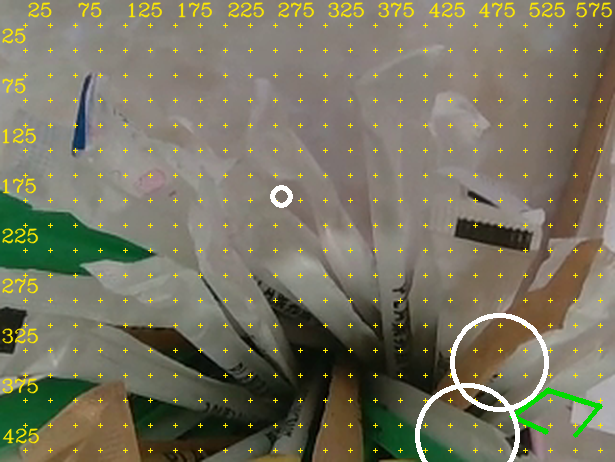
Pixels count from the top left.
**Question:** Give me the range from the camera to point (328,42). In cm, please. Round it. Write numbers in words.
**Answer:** thirty-three centimetres

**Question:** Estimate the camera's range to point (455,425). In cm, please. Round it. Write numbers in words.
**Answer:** eleven centimetres

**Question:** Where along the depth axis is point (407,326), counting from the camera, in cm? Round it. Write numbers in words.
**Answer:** twelve centimetres

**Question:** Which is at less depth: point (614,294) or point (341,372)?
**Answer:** point (614,294)

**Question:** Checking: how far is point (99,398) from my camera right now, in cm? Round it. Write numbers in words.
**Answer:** twelve centimetres

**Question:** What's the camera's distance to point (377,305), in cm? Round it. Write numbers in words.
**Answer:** twelve centimetres

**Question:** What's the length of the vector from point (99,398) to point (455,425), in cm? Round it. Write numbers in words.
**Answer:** five centimetres

